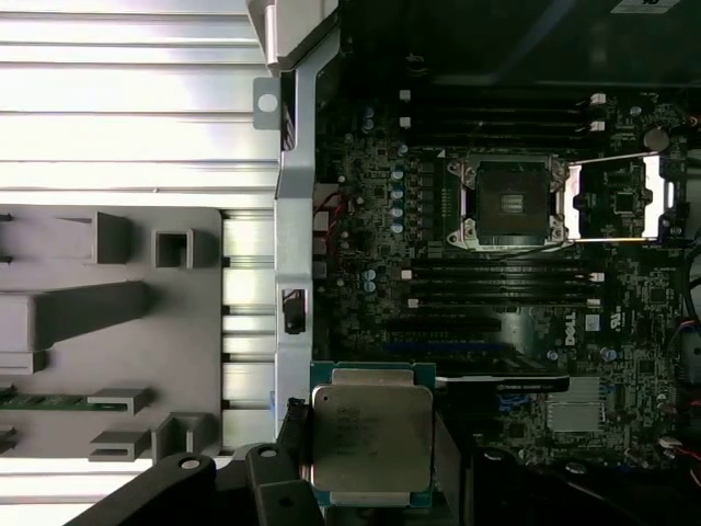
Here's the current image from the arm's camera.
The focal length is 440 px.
- What distance separates the cpu near (371, 444) from the camera? Roughly is fine. Tell me briefly.
- About 15 cm from the camera.
- Give me the direct distance from the cpu near (371, 444) to the spot at (121, 253). Roughly is fine. Tell me briefly.
- Roughly 28 cm in a straight line.
- camera to the spot at (636, 356) distance pls
Roughly is fine. Tell me briefly.
- About 35 cm from the camera.
- Distance from the spot at (480, 368) to the spot at (113, 49)? Roughly is fine. Tell me briefly.
- About 38 cm, straight-line.
- distance from camera to the spot at (507, 61)? Roughly is fine. Tell me briefly.
- About 30 cm.
- How far is the spot at (480, 368) from me, looking through this camera? Roughly is fine. Tell me briefly.
- 29 cm from the camera.
- What's the camera depth reading for the spot at (113, 49)? Roughly is fine. Tell me briefly.
- 35 cm or so.
